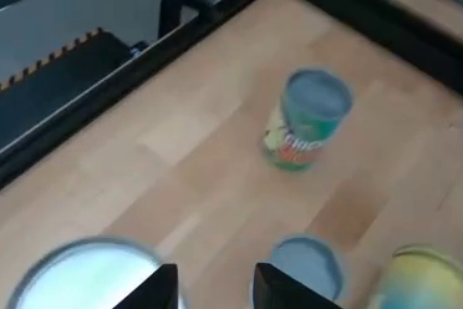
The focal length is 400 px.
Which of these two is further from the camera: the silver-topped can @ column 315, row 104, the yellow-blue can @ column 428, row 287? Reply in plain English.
I'd go with the silver-topped can.
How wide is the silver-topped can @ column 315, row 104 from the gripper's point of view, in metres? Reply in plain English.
roughly 0.06 m
